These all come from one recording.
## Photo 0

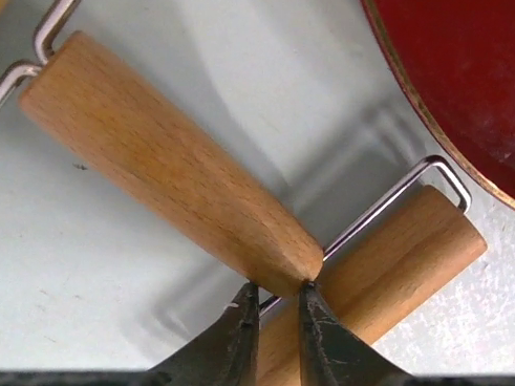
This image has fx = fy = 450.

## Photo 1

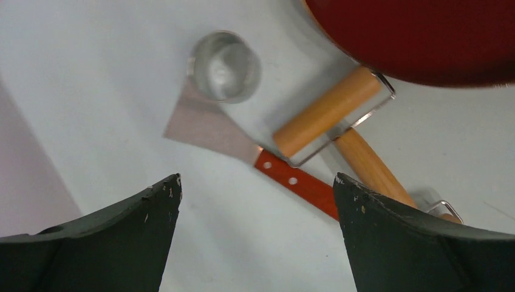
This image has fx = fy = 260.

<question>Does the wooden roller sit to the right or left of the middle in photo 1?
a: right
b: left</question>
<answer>a</answer>
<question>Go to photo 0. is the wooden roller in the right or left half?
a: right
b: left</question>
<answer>b</answer>
